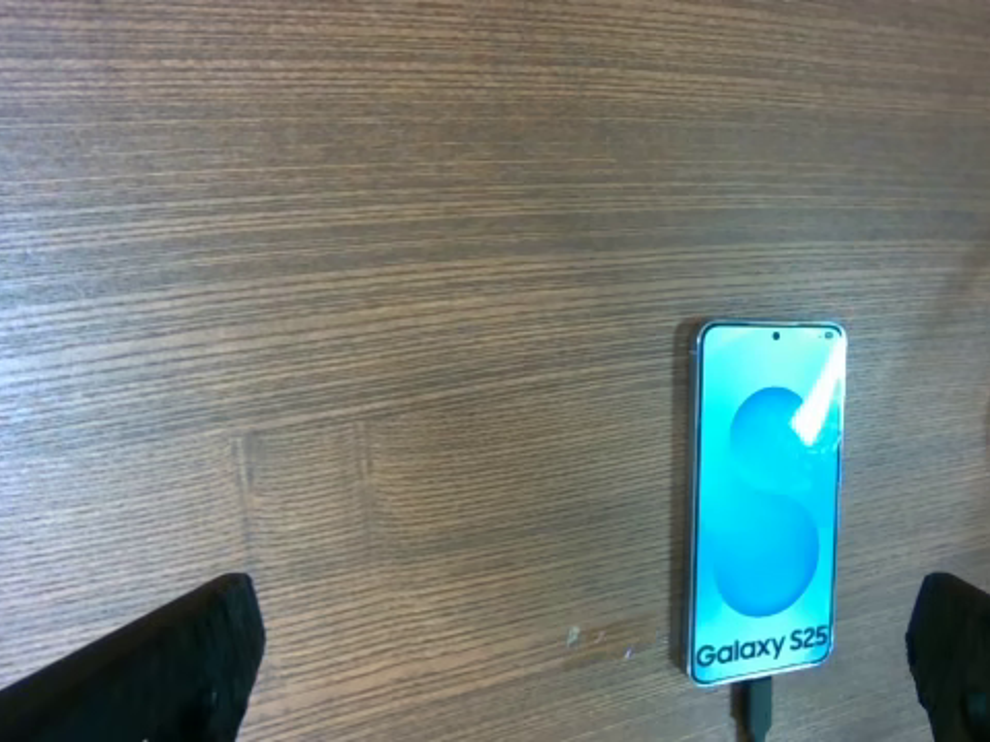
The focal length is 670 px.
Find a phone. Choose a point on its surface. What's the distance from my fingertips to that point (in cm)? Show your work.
Where the fingertips would meet: at (583, 610), depth ≈ 9.5 cm
Phone: at (770, 363), depth ≈ 26.6 cm
Ahead = object depth − fingertip depth = 26.6 − 9.5 = 17.1 cm
Right of the fingertips ≈ 7.2 cm
Down from the fingertips ≈ -3.8 cm
Distance = √(ahead² + right² + down²) = √(17.1² + 7.2² + (-3.8)²) = 18.9 cm
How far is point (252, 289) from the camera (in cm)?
20.7
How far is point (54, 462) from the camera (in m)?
0.191
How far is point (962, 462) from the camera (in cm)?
32.0
